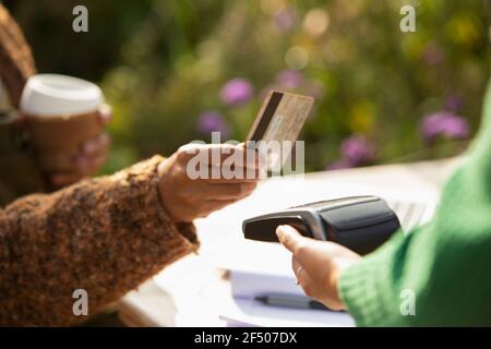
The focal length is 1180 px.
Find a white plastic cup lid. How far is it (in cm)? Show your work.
Pixel: (59, 95)
Edge pixels: (21, 96), (103, 96)
Span in the image = 103 − 21 = 82 px
Real span ≈ 9.6 cm
Distance from the camera = focal length × real span / span in the image = 1180 × 9.6 / 82 = 138.1 cm
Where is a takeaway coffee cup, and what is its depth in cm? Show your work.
Pixel: (60, 117)
Edge pixels: (55, 170), (63, 75)
Span in the image = √((63 − 55)² + (170 − 75)²) = 95 px
Real span ≈ 11.3 cm
Distance from the camera = focal length × real span / span in the image = 1180 × 11.3 / 95 = 140.4 cm
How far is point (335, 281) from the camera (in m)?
0.905
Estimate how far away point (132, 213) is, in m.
1.136
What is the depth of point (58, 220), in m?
1.156
